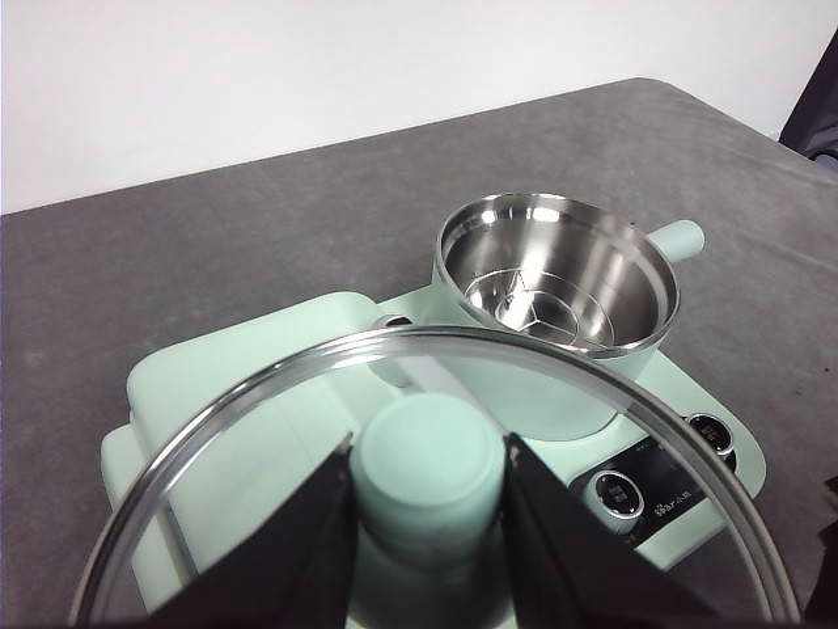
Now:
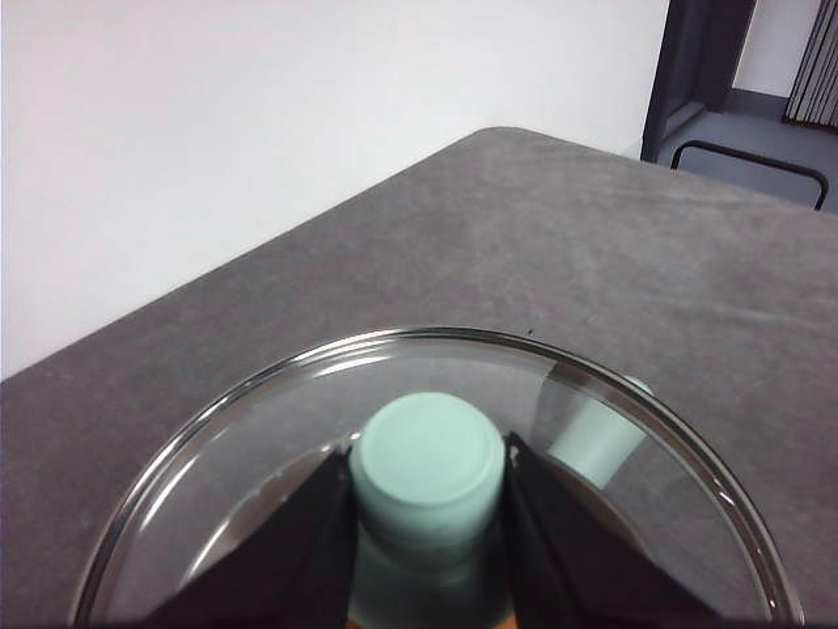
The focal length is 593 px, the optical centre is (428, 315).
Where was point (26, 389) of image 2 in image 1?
[292, 164]
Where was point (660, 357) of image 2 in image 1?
[722, 262]
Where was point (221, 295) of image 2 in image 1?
[418, 143]
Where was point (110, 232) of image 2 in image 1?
[366, 75]
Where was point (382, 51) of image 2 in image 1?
out of view
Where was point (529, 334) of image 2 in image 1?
[631, 224]
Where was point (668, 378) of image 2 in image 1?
[722, 275]
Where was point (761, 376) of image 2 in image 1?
[791, 292]
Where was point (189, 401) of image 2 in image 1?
[393, 198]
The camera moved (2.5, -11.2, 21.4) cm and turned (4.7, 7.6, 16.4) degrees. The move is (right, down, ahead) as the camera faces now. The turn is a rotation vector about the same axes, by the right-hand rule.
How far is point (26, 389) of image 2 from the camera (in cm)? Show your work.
In image 1: (292, 164)
Lens distortion: small
Corrected for the turn = (292, 164) rotated by (-4.7, -7.6, -16.4) degrees = (178, 266)
Parallax in x = 178 - 26 = 152 px
Pixels from centre = 178 - 428 = -250 px
Depth = (focal length * move right - pixels from centre * move ahead) / parallax = (593 * 2.5 - (-250) * 21.4) / 152 = (1482.5 - (-5350)) / 152 = 6832.5 / 152 = 45.0 cm
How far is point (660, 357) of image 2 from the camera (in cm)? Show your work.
In image 1: (722, 262)
Lens distortion: small
Corrected for the turn = (722, 262) rotated by (-4.7, -7.6, -16.4) degrees = (610, 247)
Parallax in y = 247 - 357 = -110 px
Pixels from centre = 247 - 315 = -68 px
Depth = (focal length * move down - pixels from centre * move ahead) / parallax = (593 * (-11.2) - (-68) * 21.4) / (-110) = (-6641.6 - (-1455.2)) / (-110) = -5186.4 / (-110) = 47.1 cm
